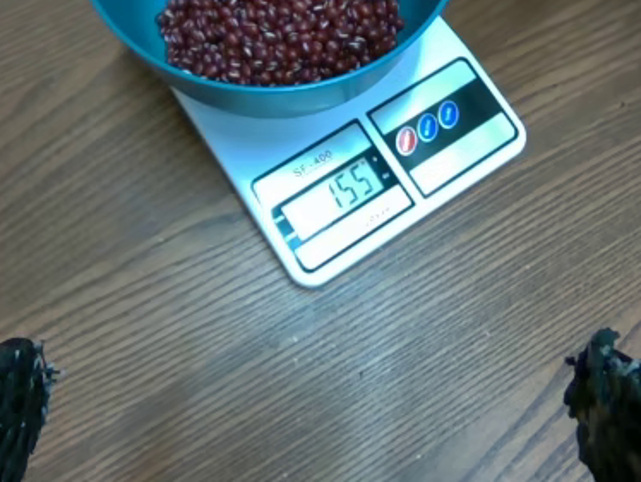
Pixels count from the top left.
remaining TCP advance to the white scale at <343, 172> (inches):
7.5
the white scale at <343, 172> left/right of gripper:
right
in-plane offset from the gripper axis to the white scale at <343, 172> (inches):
0.5 right, then 2.1 down
